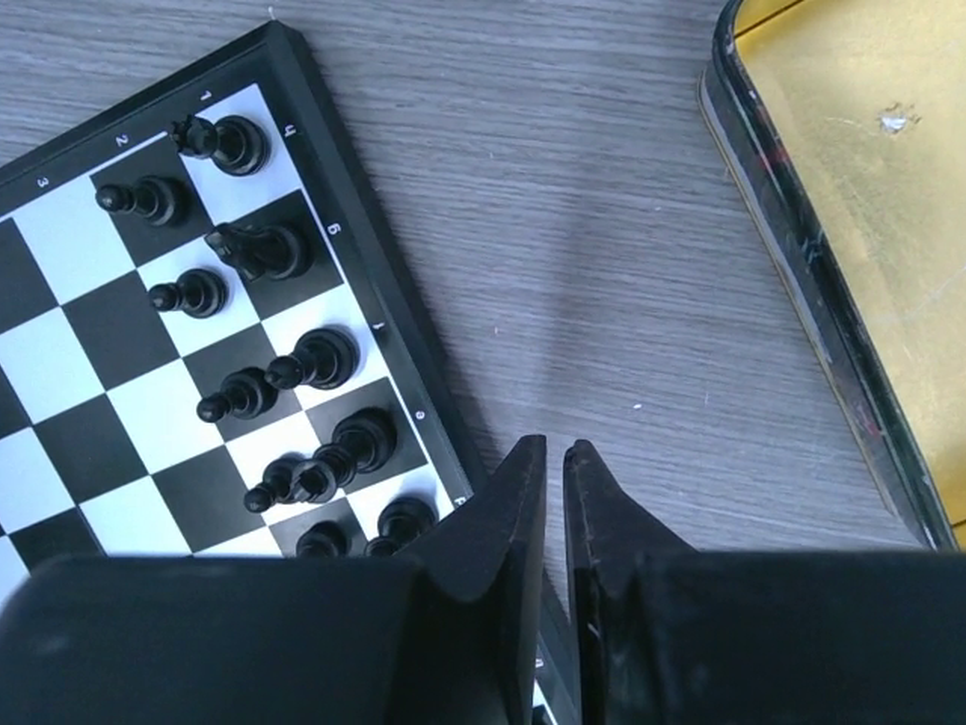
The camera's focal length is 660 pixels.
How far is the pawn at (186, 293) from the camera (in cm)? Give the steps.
True size: about 2.3 cm
Opposite edges: (148, 293), (227, 293)
Size in pixels = 227 - 148 = 79 px
Depth = focal length * true size / size in pixels = 660 * 2.3 / 79 = 19.2 cm
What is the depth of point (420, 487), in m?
0.21
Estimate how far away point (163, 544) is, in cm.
22.8
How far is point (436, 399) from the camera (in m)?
0.21
